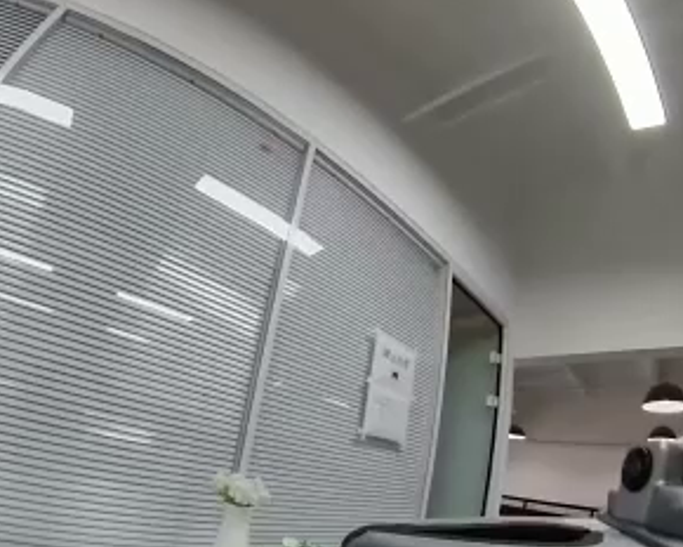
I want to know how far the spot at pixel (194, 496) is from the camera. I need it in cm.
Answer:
85
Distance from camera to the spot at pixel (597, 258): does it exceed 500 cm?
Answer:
no
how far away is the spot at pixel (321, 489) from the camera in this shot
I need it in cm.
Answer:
118
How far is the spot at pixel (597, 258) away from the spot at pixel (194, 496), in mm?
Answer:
3237
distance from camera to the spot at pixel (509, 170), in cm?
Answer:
309
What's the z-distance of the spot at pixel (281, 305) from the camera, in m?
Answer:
1.30
